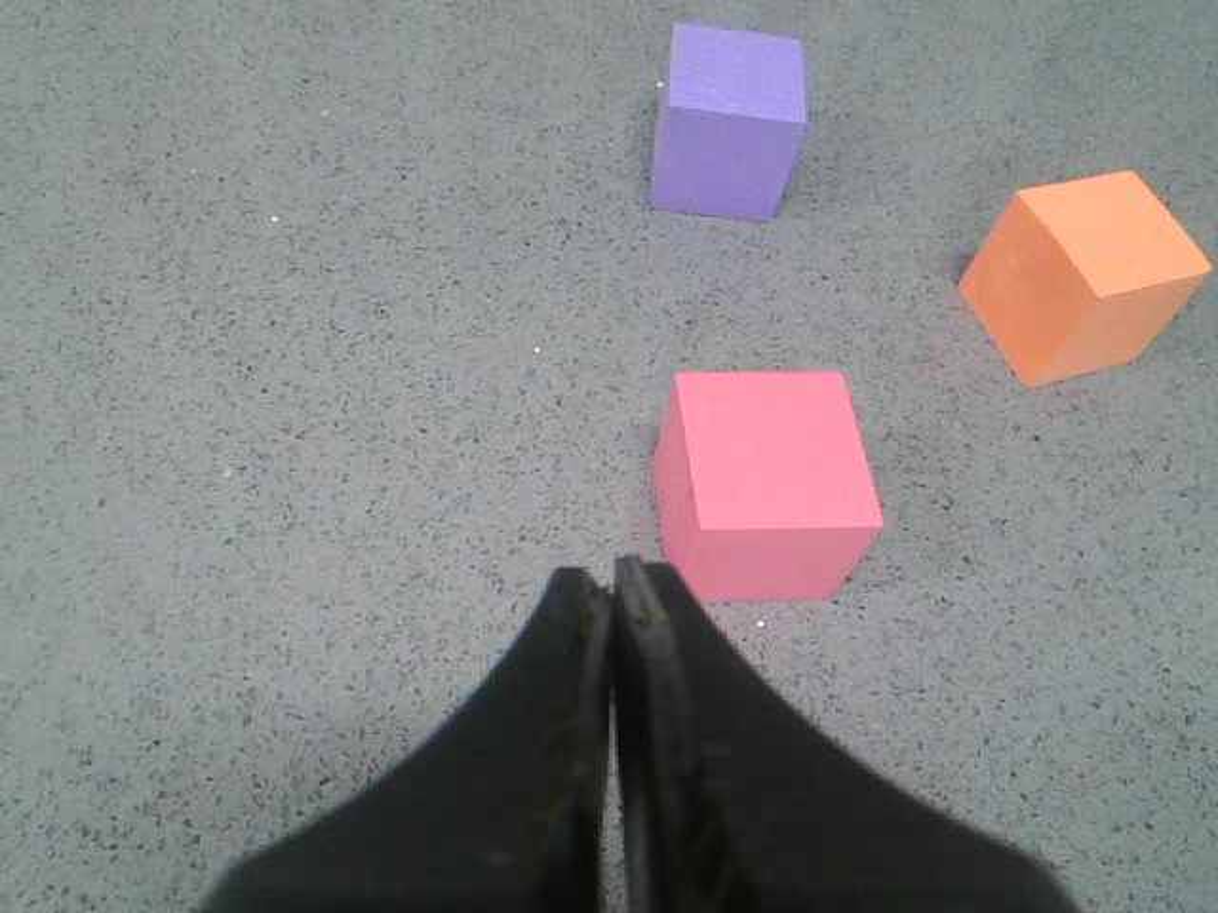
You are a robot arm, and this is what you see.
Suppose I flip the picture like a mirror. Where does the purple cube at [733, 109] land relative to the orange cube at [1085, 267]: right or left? Right.
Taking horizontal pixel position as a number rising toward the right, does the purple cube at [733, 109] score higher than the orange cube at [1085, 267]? No.
